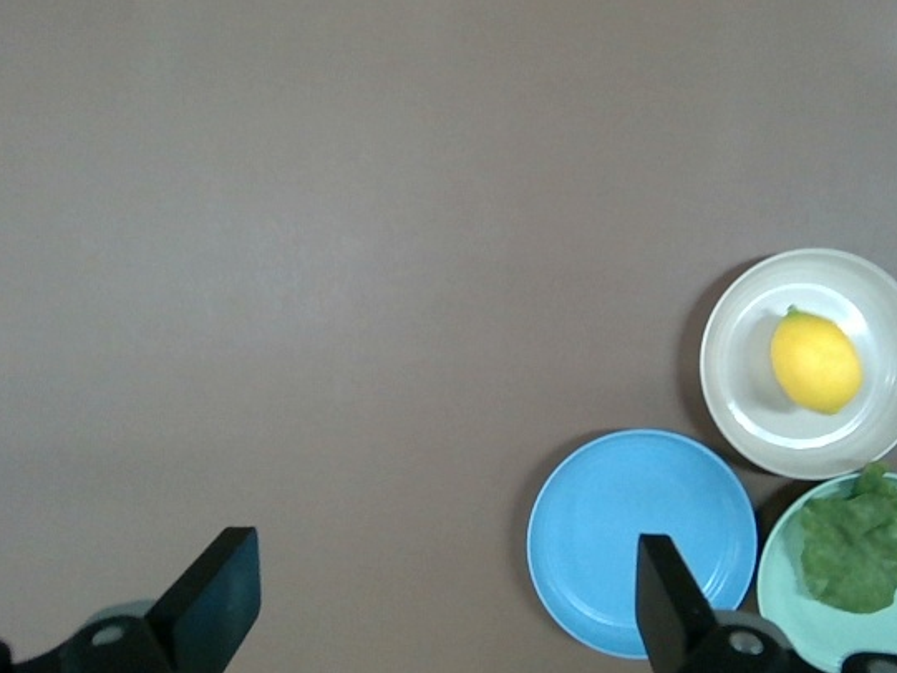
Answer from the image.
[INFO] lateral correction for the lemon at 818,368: right
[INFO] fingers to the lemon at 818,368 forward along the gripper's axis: 34 cm
